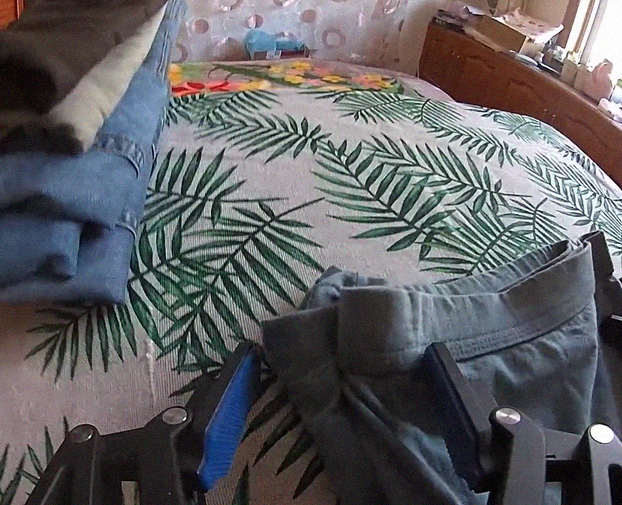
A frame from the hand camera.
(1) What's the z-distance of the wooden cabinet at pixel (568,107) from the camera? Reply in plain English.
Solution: Approximately 1.049 m.
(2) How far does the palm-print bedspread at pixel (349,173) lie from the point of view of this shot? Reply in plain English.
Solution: Looks like 0.224 m.
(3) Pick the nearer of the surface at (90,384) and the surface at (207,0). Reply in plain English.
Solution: The surface at (90,384).
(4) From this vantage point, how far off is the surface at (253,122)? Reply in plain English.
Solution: Somewhere near 0.265 m.
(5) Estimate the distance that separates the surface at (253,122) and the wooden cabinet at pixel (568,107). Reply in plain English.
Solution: I'd say 1.476 m.
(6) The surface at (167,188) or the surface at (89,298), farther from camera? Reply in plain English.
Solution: The surface at (167,188) is the farther one.
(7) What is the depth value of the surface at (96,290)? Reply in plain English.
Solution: I'd say 0.123 m.
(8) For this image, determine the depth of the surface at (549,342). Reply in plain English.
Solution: About 0.119 m.
